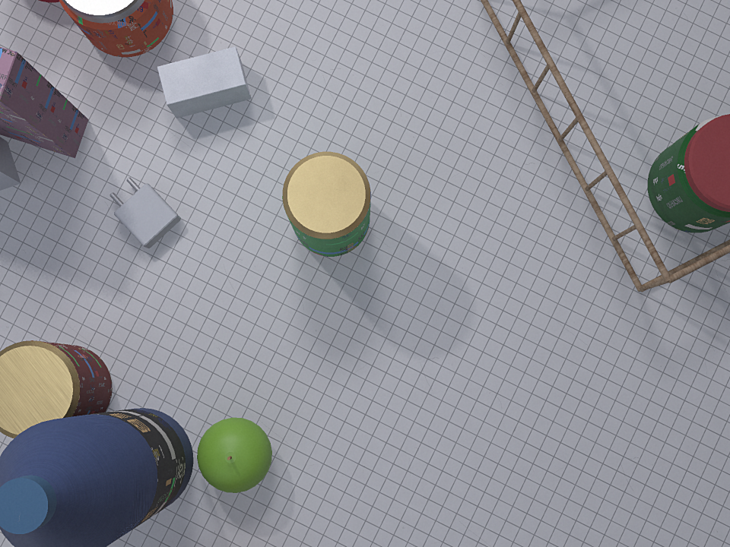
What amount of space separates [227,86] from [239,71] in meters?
0.02

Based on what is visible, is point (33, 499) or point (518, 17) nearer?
point (33, 499)

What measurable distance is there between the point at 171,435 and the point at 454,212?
30.0cm

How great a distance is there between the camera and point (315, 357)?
887 millimetres

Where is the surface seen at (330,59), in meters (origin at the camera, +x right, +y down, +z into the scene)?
(-0.030, -0.186, 0.912)

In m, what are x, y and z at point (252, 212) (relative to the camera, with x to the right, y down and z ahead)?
(-0.096, -0.052, 0.899)

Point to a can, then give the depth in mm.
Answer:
(328, 203), 776 mm

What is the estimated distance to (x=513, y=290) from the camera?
893 millimetres

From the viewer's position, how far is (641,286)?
2.895 ft

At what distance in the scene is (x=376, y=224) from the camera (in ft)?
2.95

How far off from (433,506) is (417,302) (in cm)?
17.1

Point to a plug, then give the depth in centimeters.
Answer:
(145, 214), 87.7 centimeters

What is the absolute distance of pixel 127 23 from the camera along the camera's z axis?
32.85 inches

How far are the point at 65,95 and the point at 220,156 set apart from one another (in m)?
0.14

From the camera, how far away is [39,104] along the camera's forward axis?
78.7cm

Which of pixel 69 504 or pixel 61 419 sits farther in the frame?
pixel 61 419

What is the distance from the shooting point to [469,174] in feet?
2.96

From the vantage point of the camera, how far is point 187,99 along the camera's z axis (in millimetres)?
862

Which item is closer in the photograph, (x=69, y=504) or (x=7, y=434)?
(x=69, y=504)
